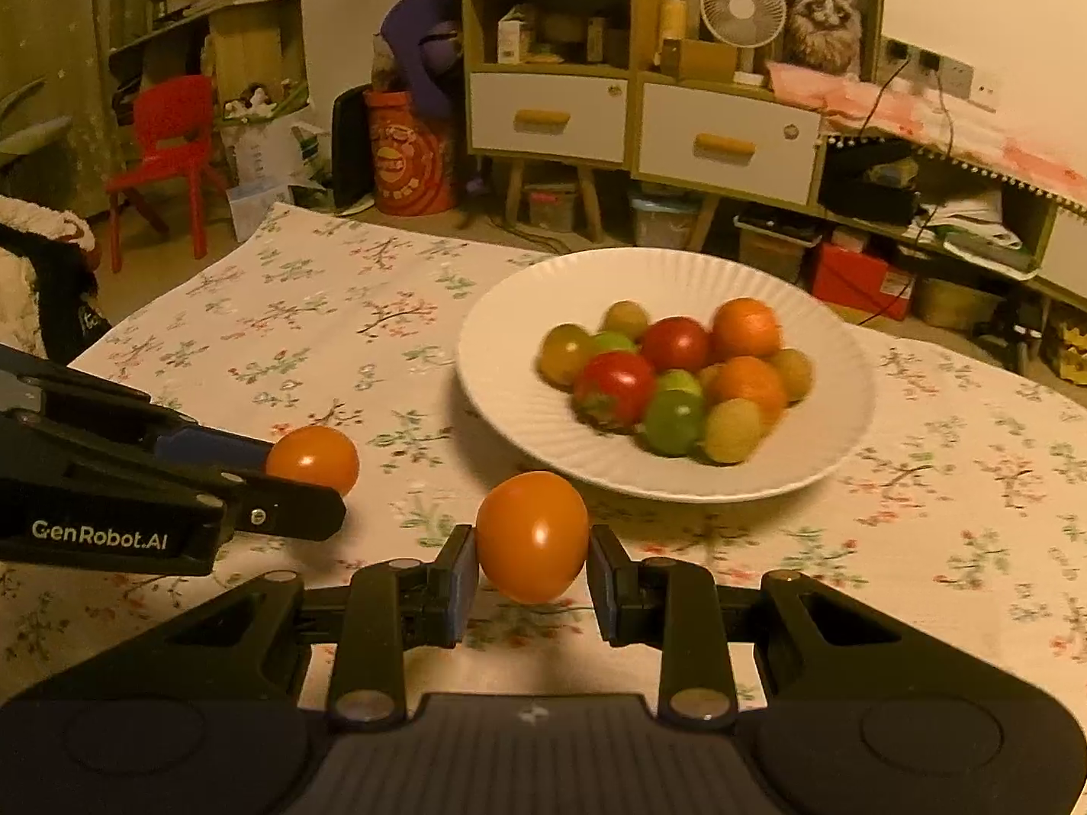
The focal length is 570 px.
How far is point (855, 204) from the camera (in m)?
0.938
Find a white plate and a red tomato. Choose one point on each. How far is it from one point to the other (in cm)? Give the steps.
White plate: pixel (503, 331), depth ≈ 29.4 cm
Red tomato: pixel (613, 389), depth ≈ 24.6 cm
Difference across the image ≈ 5.9 cm
Depth difference = 29.4 − 24.6 = 4.8 cm
Total distance = √(difference across the image² + depth difference²) = √(5.9² + 4.8²) = 7.6 cm
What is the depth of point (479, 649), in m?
0.189
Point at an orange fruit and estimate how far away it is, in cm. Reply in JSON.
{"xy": [745, 327], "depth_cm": 26.8}
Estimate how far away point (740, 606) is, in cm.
8.9
